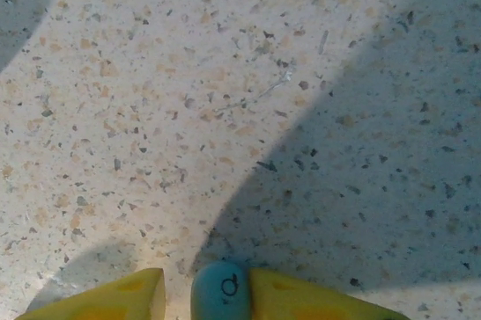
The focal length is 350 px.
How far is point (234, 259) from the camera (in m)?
0.094
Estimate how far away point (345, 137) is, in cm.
8.7
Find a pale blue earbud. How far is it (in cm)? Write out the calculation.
Position in the image: (221, 299)
Edges: (191, 312), (250, 312)
Size in the image = 250 − 191 = 59 px
Physical size ≈ 1.5 cm
Distance from the camera = focal length × physical size ÷ size in the image = 350 × 1.5 ÷ 59 = 8.9 cm
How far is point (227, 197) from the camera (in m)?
0.094
